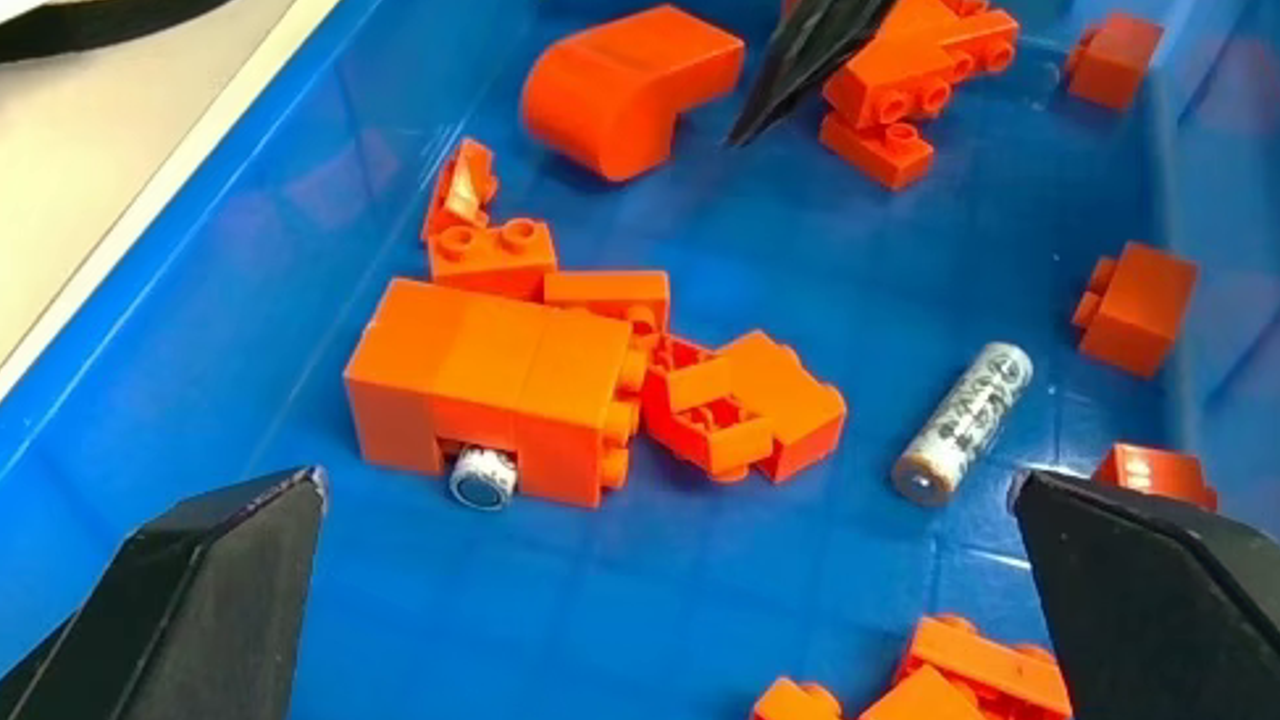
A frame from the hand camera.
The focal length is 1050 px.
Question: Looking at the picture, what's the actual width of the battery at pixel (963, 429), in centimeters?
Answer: The battery at pixel (963, 429): about 1.4 cm.

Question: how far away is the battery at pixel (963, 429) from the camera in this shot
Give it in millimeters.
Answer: That's 222 mm.

